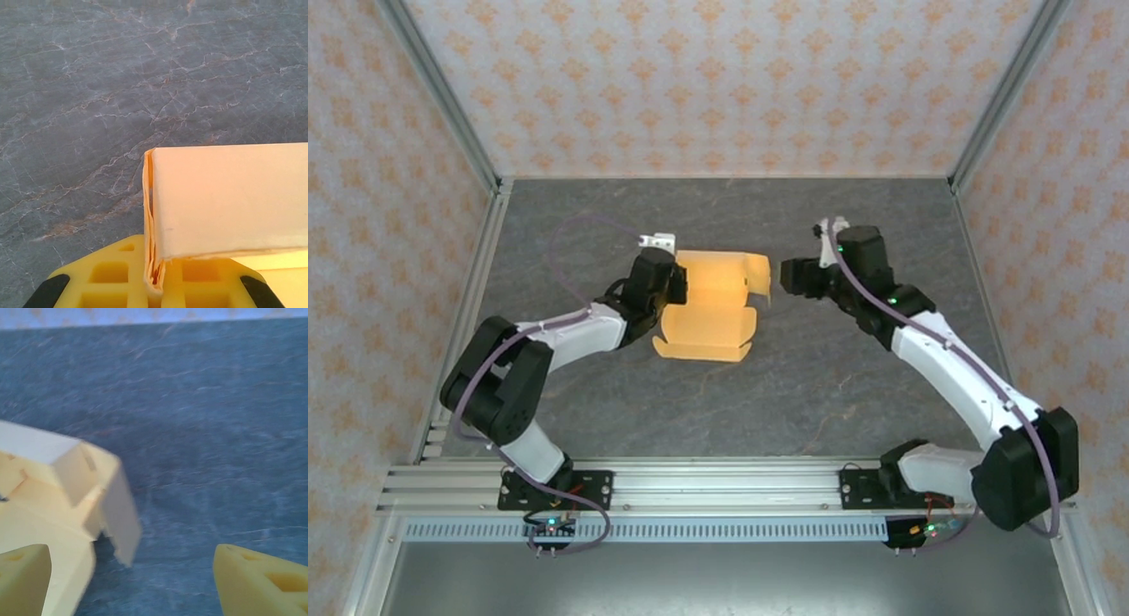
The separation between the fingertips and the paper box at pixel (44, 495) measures 0.241 meters.
